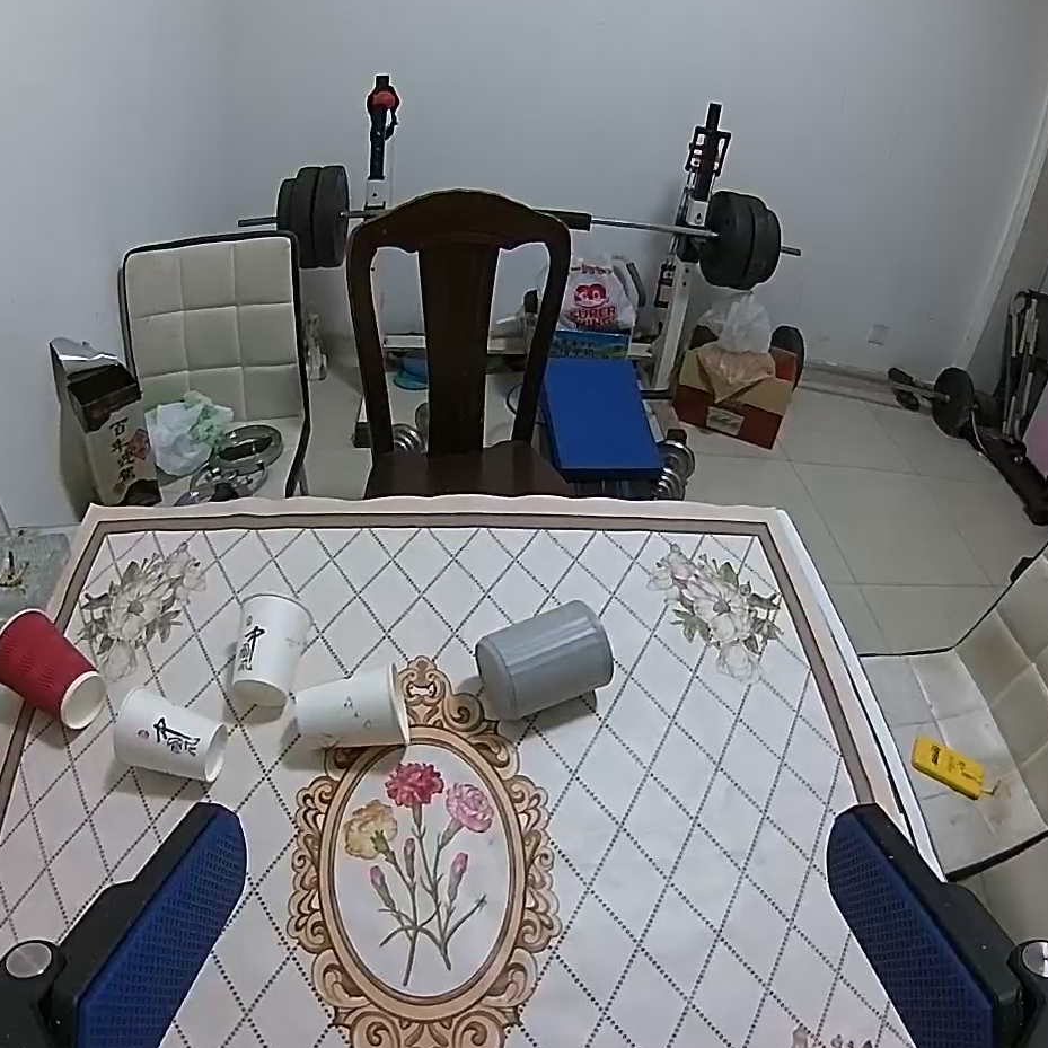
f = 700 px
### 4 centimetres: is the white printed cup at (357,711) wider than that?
yes

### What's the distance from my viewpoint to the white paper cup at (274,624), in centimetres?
around 60.7 centimetres

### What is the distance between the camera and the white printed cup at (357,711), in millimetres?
around 560 millimetres

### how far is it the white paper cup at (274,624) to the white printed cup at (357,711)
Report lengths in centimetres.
around 12.5 centimetres

